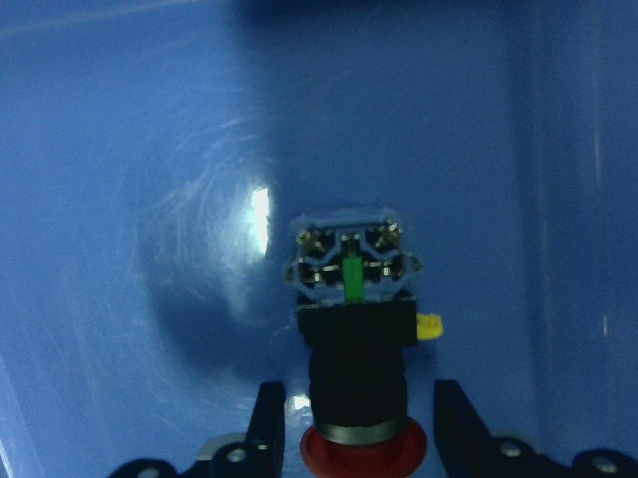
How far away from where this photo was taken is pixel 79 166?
141 mm

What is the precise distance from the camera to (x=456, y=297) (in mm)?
156

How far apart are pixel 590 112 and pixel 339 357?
10.7 centimetres

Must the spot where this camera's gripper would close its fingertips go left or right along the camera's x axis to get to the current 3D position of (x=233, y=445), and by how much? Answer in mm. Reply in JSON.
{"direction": "left", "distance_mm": 34}

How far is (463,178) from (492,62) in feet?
0.12

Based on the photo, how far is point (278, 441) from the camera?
0.423 ft

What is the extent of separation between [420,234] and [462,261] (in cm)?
1.7

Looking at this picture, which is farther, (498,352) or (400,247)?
(498,352)

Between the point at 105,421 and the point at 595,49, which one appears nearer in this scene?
the point at 595,49

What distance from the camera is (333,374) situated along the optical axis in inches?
5.13

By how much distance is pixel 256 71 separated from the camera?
0.14m

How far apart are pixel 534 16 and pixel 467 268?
0.08 m

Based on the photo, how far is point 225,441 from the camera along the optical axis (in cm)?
16.1

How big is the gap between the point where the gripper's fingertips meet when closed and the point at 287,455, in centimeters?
3.2

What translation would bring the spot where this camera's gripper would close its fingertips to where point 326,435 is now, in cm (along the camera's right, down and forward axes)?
(-1.1, -0.2, -2.8)

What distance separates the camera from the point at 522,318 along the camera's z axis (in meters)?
0.16

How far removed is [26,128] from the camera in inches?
5.45

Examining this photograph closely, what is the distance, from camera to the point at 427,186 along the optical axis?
147mm

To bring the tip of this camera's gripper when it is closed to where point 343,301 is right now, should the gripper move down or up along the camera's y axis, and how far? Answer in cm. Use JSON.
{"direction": "up", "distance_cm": 4.1}

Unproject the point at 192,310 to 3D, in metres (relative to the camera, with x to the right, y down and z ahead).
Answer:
(-0.043, 0.023, 0.153)

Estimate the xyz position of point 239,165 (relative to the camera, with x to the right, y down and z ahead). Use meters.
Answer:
(-0.025, -0.023, 0.143)

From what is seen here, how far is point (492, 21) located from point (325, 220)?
0.08 meters

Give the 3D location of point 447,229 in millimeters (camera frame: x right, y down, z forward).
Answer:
(41, -4, 150)

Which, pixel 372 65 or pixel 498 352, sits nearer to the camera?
pixel 372 65

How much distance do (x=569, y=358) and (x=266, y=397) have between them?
0.346 ft
